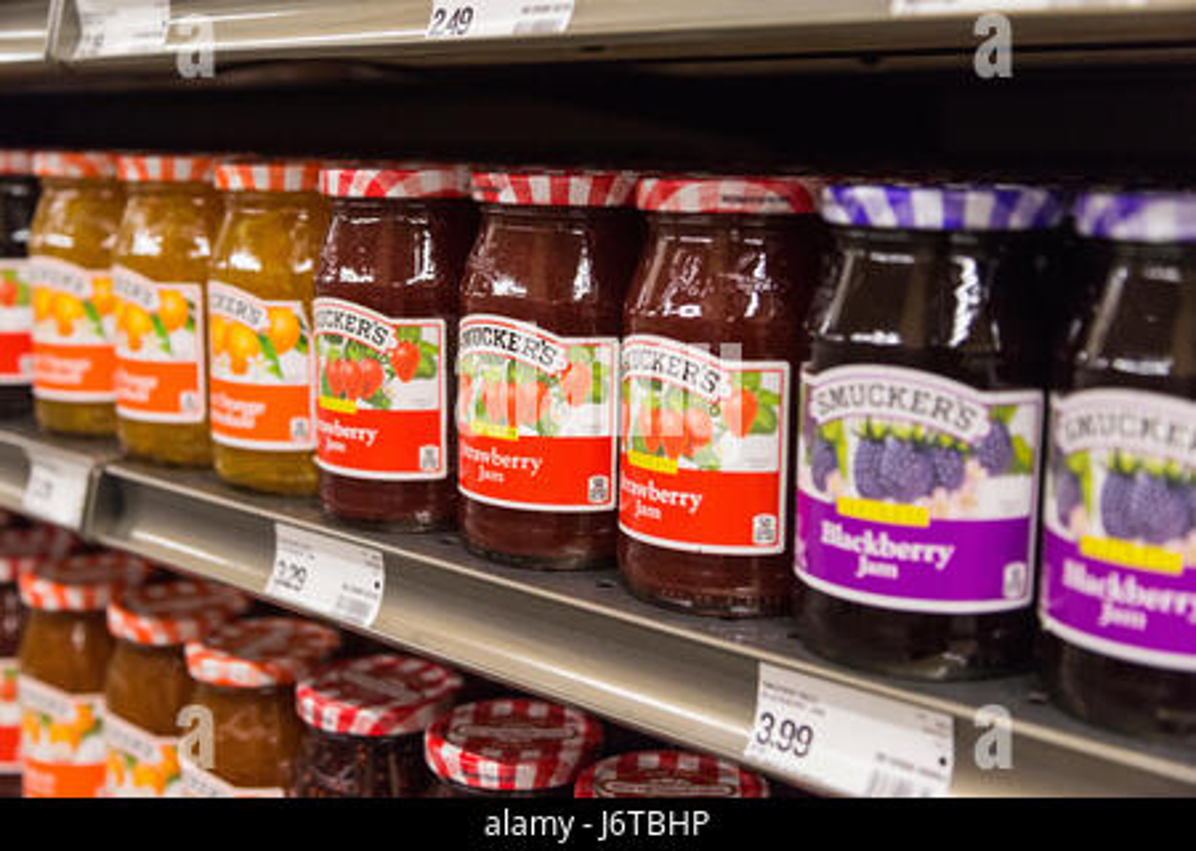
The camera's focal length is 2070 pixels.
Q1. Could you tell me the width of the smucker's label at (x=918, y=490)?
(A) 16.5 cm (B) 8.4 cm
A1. (B)

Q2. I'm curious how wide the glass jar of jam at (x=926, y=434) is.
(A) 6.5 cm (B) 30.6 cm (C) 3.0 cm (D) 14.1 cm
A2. (A)

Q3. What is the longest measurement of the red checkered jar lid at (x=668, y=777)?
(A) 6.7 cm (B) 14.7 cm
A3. (A)

